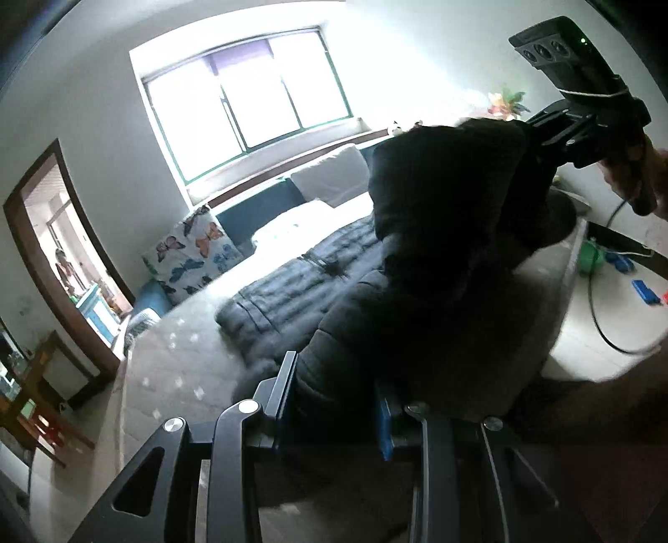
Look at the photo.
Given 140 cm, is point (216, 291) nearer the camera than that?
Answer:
Yes.
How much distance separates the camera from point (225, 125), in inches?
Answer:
Roughly 83.9 in.
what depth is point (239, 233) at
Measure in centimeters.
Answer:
Roughly 177.3 cm.
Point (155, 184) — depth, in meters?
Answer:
Roughly 1.496 m.
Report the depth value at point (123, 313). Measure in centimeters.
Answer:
Roughly 284.5 cm.
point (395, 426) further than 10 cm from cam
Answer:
No.
